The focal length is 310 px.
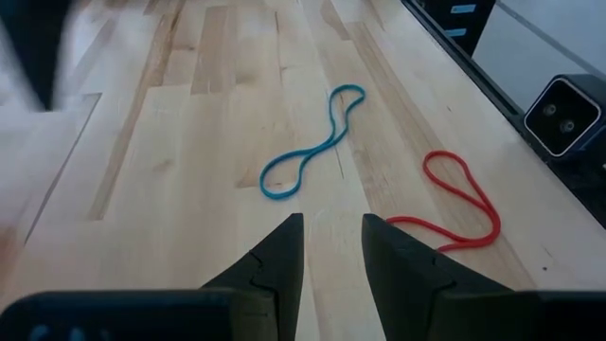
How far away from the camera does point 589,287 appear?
16.7 centimetres

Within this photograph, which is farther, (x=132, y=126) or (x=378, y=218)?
(x=132, y=126)

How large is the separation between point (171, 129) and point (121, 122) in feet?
0.160

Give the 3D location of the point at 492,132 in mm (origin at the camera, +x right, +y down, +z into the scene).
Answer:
(154, -34, 250)

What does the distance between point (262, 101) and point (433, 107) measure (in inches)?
6.04

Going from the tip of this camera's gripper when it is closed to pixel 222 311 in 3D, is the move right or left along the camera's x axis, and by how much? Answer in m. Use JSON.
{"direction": "left", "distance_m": 0.020}

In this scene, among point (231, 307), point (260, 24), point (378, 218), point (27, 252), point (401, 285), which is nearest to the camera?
point (231, 307)

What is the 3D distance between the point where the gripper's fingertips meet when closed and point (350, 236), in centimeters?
8.5

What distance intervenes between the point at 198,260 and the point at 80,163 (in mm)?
138

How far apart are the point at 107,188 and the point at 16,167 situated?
0.273ft

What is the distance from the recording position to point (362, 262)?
0.179 meters

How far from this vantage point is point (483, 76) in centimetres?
30.4

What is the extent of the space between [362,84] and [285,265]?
0.260 meters

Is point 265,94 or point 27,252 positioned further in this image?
point 265,94

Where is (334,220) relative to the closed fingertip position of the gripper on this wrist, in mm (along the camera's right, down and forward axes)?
(9, 11, 89)

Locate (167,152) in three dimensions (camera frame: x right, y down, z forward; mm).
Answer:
(-110, -17, 242)

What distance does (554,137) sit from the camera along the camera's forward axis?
0.703 feet

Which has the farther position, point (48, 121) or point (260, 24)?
point (260, 24)

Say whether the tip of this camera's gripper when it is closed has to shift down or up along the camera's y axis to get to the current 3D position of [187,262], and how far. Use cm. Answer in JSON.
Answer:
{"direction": "down", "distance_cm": 3.4}

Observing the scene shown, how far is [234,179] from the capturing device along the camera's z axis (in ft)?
0.730

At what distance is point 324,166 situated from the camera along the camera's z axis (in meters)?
0.229

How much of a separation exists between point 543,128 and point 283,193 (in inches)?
7.68

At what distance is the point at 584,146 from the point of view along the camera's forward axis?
0.200 meters

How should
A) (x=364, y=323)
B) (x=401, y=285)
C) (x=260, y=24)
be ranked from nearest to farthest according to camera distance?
1. (x=401, y=285)
2. (x=364, y=323)
3. (x=260, y=24)

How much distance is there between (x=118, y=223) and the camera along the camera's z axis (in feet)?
0.656

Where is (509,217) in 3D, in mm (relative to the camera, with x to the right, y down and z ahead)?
(132, 29, 197)

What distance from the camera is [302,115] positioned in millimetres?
269
